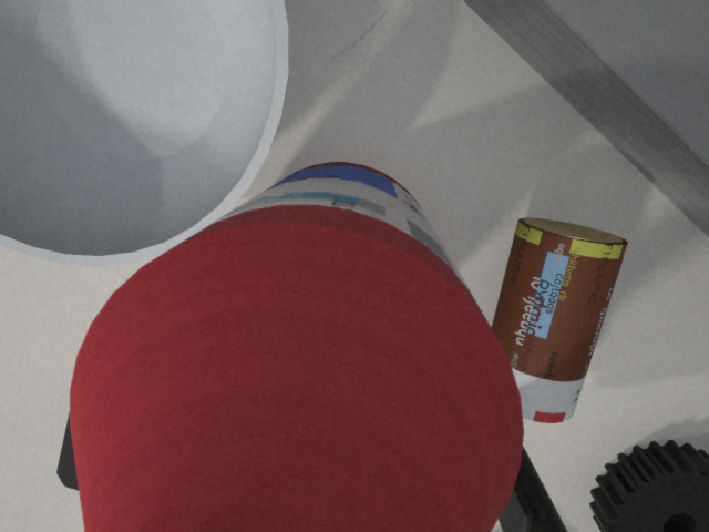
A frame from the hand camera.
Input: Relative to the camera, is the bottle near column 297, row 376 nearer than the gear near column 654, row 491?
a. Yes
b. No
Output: a
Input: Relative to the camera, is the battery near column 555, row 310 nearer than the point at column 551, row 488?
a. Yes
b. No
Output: a
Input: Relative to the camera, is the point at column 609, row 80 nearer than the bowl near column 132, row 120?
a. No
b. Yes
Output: b
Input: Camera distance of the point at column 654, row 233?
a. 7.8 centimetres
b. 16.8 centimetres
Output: b
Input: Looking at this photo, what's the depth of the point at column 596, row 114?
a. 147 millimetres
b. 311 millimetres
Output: a
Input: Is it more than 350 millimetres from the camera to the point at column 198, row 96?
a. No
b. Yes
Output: a
